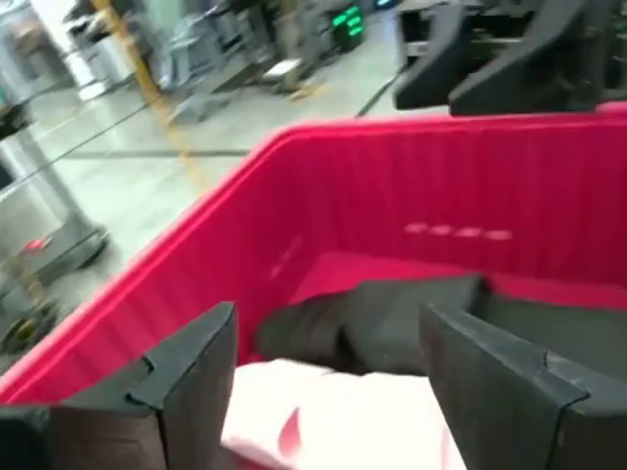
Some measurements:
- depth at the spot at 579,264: 0.461 metres.
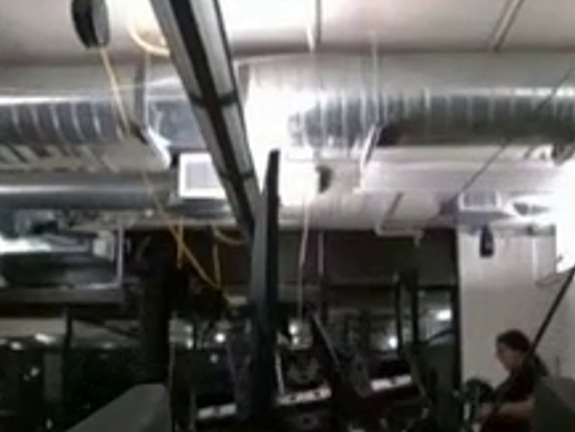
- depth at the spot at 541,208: 5.953 metres.
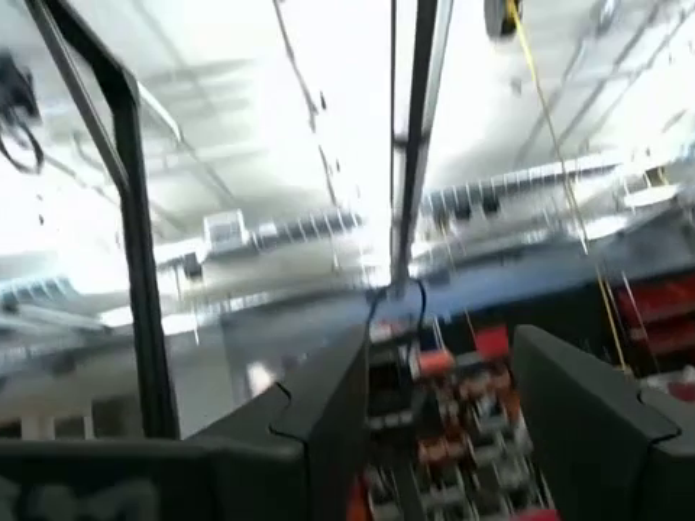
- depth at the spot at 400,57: 1.821 metres.
